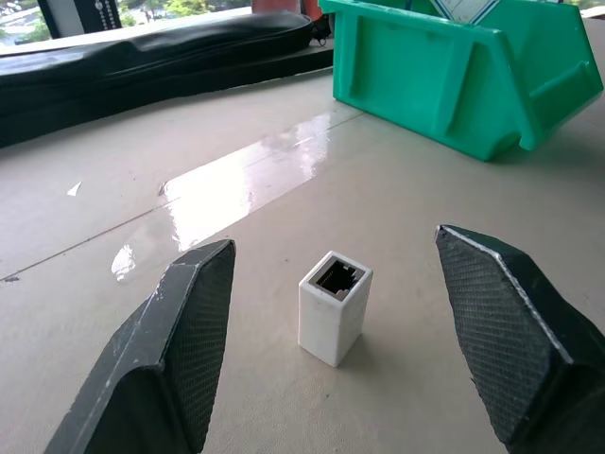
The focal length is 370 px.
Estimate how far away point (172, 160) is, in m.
0.261
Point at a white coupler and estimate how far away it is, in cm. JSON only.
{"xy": [335, 308], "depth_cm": 12.0}
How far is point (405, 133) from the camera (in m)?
0.297
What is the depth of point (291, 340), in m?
0.147
